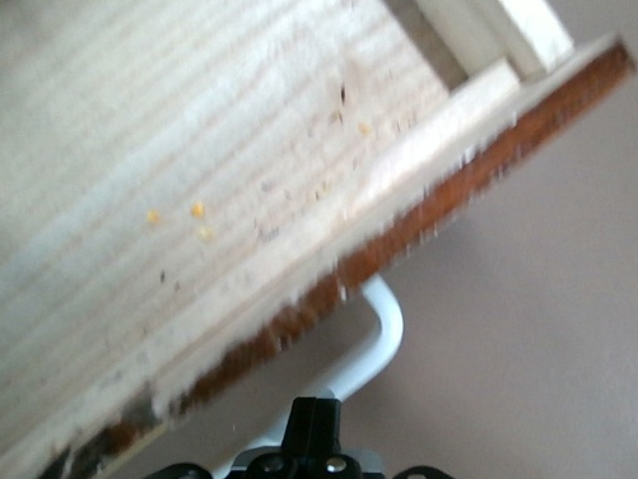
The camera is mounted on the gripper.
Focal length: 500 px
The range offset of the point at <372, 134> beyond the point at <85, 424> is 3.8 centimeters.
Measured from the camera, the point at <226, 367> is 11.9 centimeters away.
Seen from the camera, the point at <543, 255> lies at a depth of 29.7 centimeters.
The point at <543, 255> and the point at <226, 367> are 24.1 centimeters apart.
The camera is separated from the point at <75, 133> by 18.0 centimeters.
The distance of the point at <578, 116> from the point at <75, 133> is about 16.2 centimeters.
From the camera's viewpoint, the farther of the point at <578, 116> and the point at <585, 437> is the point at <585, 437>.
